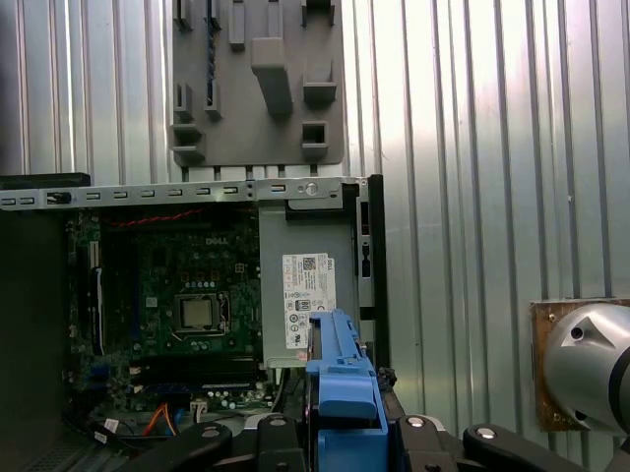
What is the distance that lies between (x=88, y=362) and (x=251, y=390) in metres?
0.197

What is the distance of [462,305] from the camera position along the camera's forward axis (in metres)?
0.474

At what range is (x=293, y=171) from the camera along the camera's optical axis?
475 millimetres

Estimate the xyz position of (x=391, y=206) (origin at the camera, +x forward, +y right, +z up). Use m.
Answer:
(0.475, 0.093, 0.042)

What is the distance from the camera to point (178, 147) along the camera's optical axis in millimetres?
439

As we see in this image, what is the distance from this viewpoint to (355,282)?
316 mm

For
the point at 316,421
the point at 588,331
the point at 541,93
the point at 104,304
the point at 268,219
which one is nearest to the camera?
the point at 316,421

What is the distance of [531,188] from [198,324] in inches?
17.06

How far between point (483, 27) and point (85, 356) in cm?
62.7

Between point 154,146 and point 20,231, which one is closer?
point 20,231

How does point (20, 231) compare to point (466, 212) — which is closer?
point (20, 231)

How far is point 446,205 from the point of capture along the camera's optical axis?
1.558ft

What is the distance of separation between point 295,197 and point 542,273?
0.346 meters

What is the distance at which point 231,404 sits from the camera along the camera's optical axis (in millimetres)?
449

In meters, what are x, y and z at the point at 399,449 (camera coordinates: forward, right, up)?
(0.100, 0.022, -0.054)

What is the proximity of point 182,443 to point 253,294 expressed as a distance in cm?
36.4

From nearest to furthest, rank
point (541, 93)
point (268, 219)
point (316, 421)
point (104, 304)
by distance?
1. point (316, 421)
2. point (268, 219)
3. point (104, 304)
4. point (541, 93)

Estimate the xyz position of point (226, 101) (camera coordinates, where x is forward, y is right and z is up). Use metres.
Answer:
(0.471, -0.107, 0.169)

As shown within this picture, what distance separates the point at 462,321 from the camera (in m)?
0.474

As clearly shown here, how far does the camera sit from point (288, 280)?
12.56 inches

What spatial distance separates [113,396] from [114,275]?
15.7cm

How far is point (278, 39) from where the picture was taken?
1.094 feet
